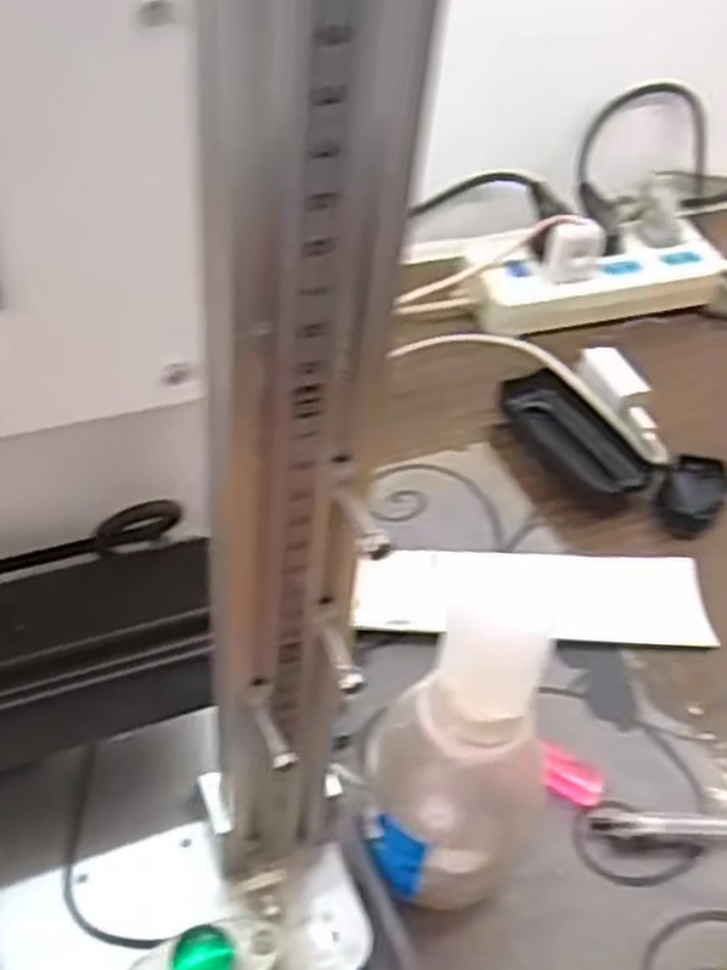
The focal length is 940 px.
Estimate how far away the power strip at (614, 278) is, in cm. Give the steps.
Edge pixels: (476, 302), (724, 261)
Real span ≈ 19.0 cm
Span in the image = √((724 − 476)² + (302 − 261)²) = 251 px
Distance from the camera = focal length × real span / span in the image = 940 × 19.0 / 251 = 71.2 cm
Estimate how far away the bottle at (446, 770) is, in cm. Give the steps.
Edge pixels: (462, 597), (446, 911)
Real span ≈ 12.2 cm
Span in the image = √((462 − 446)² + (911 − 597)²) = 314 px
Distance from the camera = focal length × real span / span in the image = 940 × 12.2 / 314 = 36.5 cm
